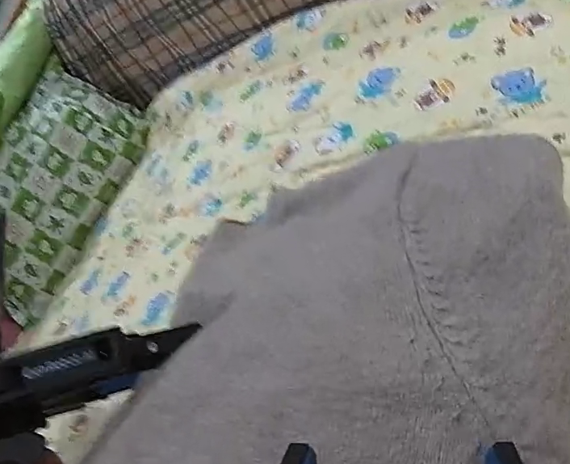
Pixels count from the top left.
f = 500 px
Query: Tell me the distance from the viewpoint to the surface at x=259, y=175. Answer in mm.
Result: It's roughly 402mm from the lens.
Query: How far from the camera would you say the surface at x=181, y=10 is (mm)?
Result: Maybe 549mm.
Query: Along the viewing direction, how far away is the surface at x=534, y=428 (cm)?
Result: Looks like 10.9cm.
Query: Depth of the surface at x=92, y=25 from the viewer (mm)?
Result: Its depth is about 629mm.
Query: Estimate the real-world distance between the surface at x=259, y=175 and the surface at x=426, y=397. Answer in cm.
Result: My estimate is 29.6cm.
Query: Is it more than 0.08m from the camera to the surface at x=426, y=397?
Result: yep
